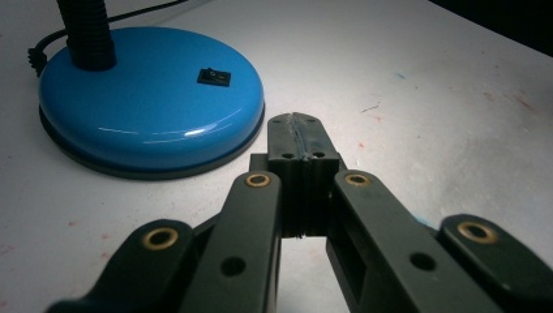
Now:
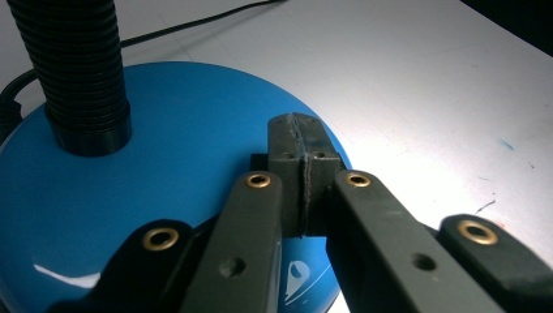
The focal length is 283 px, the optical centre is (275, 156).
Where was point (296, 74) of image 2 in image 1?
[235, 38]
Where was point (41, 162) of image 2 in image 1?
[64, 73]
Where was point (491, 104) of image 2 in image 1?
[395, 52]
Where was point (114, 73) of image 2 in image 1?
[102, 17]
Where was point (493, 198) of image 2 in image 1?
[377, 105]
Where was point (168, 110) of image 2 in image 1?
[137, 50]
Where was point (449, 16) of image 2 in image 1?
out of view
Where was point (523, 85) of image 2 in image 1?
[430, 39]
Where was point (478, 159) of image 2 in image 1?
[372, 84]
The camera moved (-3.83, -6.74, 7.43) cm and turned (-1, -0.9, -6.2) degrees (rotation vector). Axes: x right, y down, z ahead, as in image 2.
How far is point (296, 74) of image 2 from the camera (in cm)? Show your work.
In image 1: (235, 38)
Lens distortion: small
With the camera's turn undone = (235, 38) rotated by (1, 0.9, 6.2) degrees = (253, 29)
Shift in y = 29 − 74 = -45 px
Pixels from centre = 29 − 156 = -127 px
Depth = (focal length × move down − pixels from centre × move ahead) ÷ shift = (283 × (-6.74) − (-127) × 7.43) ÷ (-45) = (-1907.42 − (-943.61)) ÷ (-45) = -963.81 ÷ (-45) = 21.4 cm
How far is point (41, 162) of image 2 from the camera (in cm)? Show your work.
In image 1: (64, 73)
Lens distortion: small
With the camera's turn undone = (64, 73) rotated by (1, 0.9, 6.2) degrees = (80, 47)
Shift in y = 47 − 162 = -115 px
Pixels from centre = 47 − 156 = -109 px
Depth = (focal length × move down − pixels from centre × move ahead) ÷ shift = (283 × (-6.74) − (-109) × 7.43) ÷ (-115) = (-1907.42 − (-809.87)) ÷ (-115) = -1097.55 ÷ (-115) = 9.5 cm
